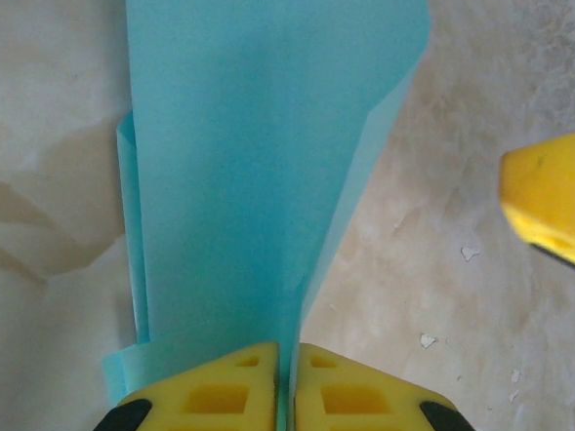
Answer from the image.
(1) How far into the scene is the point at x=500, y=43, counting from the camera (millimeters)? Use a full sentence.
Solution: Relative to the camera, the point at x=500, y=43 sits at a depth of 241 millimeters.
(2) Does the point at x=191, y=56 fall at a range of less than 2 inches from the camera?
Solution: Nope
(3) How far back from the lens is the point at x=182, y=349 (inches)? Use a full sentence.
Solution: The point at x=182, y=349 appears at a camera distance of 3.4 inches.
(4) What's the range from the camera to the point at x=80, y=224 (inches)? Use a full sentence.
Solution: The point at x=80, y=224 lies at roughly 3.1 inches from the camera.
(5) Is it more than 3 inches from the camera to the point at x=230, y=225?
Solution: Yep
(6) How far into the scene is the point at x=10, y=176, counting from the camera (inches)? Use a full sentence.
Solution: The camera is separated from the point at x=10, y=176 by 2.8 inches.
